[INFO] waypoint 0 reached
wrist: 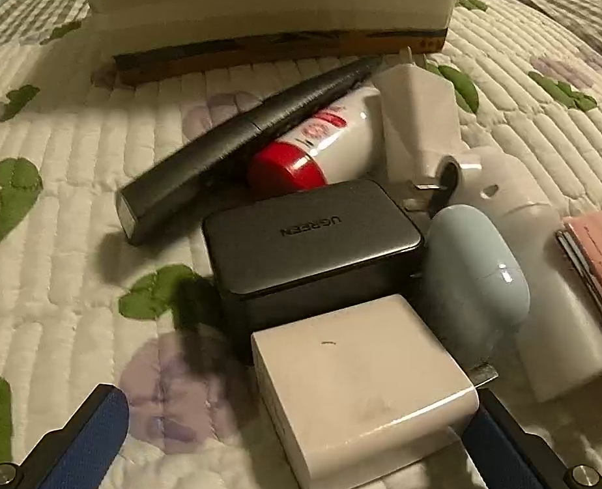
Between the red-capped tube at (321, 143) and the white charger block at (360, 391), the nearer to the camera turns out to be the white charger block.
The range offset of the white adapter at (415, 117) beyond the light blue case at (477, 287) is 5.7 centimetres.
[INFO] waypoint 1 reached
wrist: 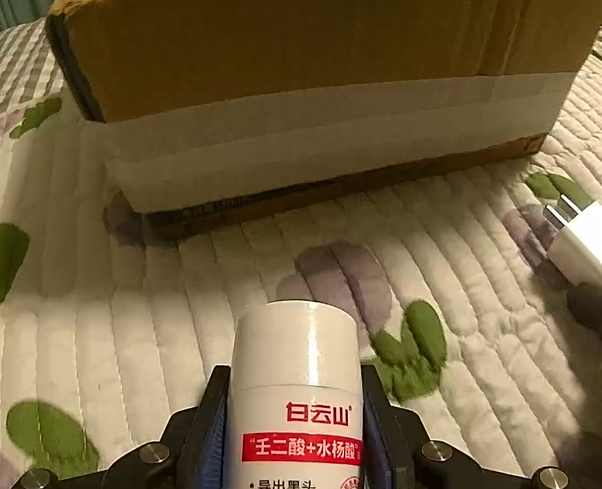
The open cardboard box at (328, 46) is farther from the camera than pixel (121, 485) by 4.9 centimetres.
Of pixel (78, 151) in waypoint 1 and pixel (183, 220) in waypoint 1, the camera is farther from pixel (78, 151) in waypoint 1.
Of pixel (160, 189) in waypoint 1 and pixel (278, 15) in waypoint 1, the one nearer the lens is pixel (278, 15) in waypoint 1.
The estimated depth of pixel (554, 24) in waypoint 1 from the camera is 11.9 centimetres.
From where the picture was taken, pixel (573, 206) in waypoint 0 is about 16.3 centimetres away.
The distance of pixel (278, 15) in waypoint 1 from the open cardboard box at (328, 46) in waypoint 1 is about 1.9 centimetres.
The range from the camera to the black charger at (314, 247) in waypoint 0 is 12.0 centimetres.
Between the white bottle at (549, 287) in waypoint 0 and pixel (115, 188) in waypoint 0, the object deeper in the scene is pixel (115, 188) in waypoint 0.
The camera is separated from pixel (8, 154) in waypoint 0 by 16.7 centimetres.
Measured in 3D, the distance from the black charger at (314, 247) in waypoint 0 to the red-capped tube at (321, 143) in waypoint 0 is 5.7 centimetres.
